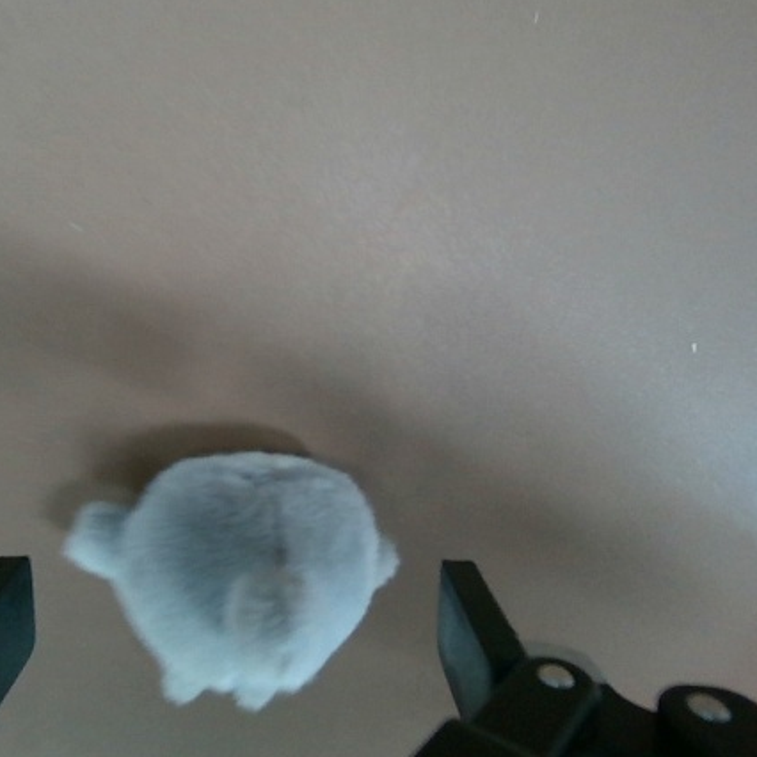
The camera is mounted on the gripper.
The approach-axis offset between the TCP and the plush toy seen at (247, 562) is 4 cm.
